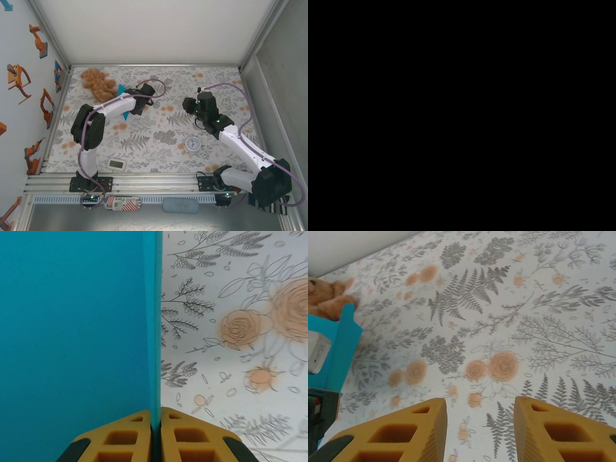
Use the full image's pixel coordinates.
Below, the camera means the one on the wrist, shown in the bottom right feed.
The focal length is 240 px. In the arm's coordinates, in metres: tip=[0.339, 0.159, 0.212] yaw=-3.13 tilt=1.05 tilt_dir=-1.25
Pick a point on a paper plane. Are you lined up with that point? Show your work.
Paper plane: at (343, 344)
Spot straight below the gripper: (569, 438)
Offset right in the image ≈ -0.271 m
Offset up in the image ≈ 0.123 m
Image right, in the arm's axes = (cos(yaw), sin(yaw)) = (cos(-3.13), sin(-3.13)) = (-1.000, -0.012)
Image up, in the arm's axes = (-sin(yaw), cos(yaw)) = (0.012, -1.000)
Move = offset right * image right + offset up * image up = -0.271 * (-1.000, -0.012) + 0.123 * (0.012, -1.000) = (0.272, -0.120) m
Target = tip + move = (0.339, 0.159) + (0.272, -0.120) = (0.611, 0.039) m
Distance to move = sqrt(0.272^2 + (-0.120)^2) = 0.297 m
Lined up (within 0.02 m)? 0.297 >= 0.02, so no
